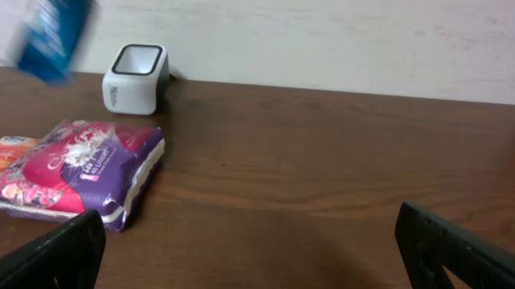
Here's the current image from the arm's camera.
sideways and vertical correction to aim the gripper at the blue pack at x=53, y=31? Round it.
Left by 12 centimetres and up by 5 centimetres.
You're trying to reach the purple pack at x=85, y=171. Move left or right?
Left.
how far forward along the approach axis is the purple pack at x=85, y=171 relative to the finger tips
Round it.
16 centimetres.
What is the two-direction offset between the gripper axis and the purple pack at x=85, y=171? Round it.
Left by 15 centimetres and down by 8 centimetres.
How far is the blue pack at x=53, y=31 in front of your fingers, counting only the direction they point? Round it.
11 centimetres.
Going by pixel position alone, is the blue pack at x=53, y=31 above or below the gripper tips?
Above.
